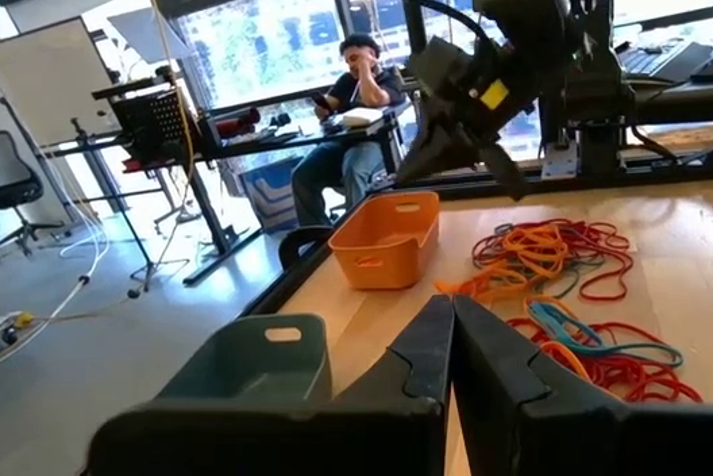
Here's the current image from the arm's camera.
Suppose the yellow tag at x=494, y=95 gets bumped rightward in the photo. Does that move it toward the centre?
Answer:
no
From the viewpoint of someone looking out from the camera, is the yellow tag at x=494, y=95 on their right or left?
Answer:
right
